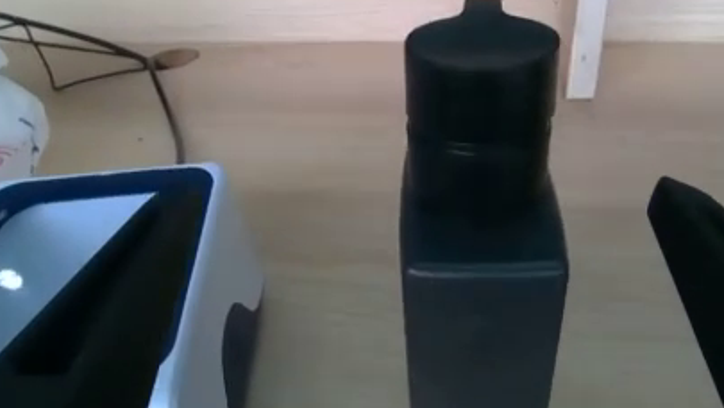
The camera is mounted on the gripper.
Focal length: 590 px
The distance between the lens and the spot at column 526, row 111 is 11.0 centimetres.
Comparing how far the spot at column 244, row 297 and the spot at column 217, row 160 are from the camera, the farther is the spot at column 217, row 160.
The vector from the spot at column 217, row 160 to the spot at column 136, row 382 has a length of 29.4 centimetres.
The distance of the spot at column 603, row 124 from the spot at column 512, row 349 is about 26.6 centimetres.
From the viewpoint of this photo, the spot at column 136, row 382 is 9.0 centimetres away.
